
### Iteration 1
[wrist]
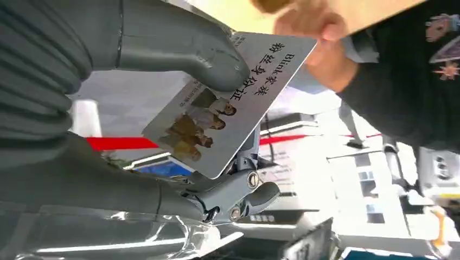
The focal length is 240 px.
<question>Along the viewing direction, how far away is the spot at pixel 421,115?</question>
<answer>Approximately 607 mm.</answer>
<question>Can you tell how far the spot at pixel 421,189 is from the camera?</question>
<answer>Its depth is about 1396 mm.</answer>

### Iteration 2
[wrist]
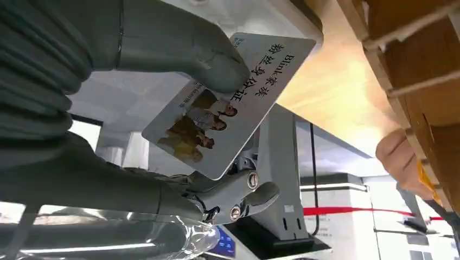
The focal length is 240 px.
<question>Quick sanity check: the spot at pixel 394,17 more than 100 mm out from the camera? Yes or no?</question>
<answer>no</answer>

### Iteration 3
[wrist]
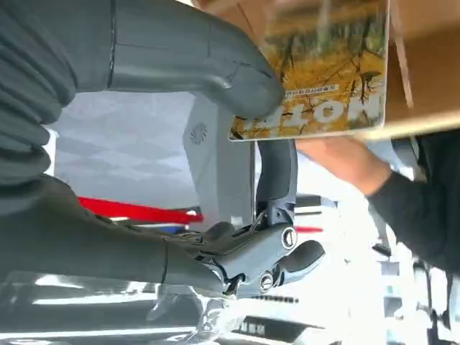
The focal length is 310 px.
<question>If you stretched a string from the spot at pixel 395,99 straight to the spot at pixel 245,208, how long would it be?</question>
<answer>Roughly 1041 mm in a straight line.</answer>
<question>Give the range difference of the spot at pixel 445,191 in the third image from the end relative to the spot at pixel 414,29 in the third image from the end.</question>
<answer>It's 675 mm deeper.</answer>

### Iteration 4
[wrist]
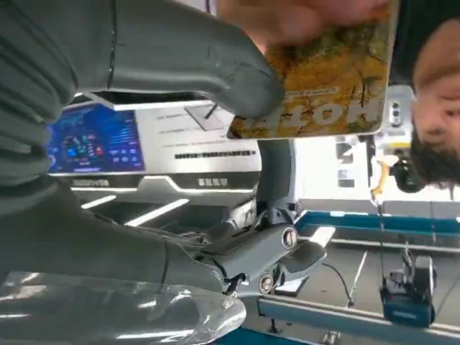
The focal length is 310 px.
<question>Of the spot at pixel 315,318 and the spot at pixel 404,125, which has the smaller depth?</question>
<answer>Going with the spot at pixel 404,125.</answer>
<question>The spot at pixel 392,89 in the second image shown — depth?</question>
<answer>Around 92 mm.</answer>
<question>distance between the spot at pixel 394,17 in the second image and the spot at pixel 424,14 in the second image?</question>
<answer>~8 mm</answer>
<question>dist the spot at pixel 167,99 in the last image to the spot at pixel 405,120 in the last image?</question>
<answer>It comes to 1208 mm.</answer>
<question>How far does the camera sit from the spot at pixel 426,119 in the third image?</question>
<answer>186 mm, roughly.</answer>
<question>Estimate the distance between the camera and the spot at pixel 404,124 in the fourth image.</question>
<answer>That's 1534 mm.</answer>
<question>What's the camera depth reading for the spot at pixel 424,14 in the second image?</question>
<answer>I'd estimate 68 mm.</answer>
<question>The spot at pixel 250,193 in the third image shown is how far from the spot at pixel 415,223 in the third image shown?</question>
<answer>They're about 700 mm apart.</answer>
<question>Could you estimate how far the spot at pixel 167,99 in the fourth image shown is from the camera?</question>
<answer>Around 1084 mm.</answer>
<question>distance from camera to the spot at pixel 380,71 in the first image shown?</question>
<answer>I'd estimate 580 mm.</answer>
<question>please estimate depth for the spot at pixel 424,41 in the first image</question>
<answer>615 mm from the camera.</answer>
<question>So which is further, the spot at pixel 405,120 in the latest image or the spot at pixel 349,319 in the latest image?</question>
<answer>The spot at pixel 349,319 in the latest image is more distant.</answer>
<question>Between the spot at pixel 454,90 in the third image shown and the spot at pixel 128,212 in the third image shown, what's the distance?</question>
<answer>Around 1012 mm.</answer>
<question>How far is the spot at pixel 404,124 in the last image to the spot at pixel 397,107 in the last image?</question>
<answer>They're about 98 mm apart.</answer>
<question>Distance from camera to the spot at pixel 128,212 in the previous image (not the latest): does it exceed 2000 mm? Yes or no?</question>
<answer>no</answer>
